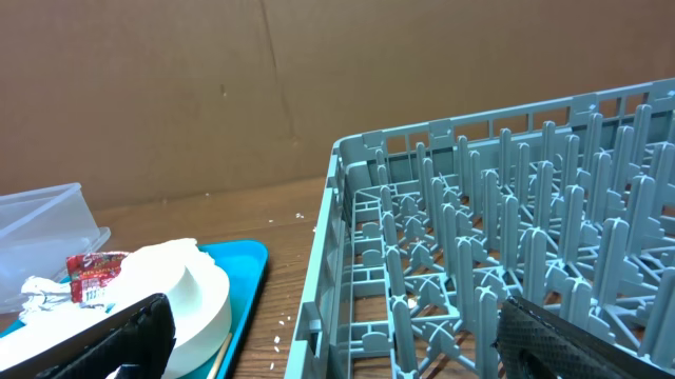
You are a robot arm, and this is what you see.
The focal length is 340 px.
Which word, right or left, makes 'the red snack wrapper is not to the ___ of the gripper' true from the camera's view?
right

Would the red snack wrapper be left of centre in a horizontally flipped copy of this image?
no

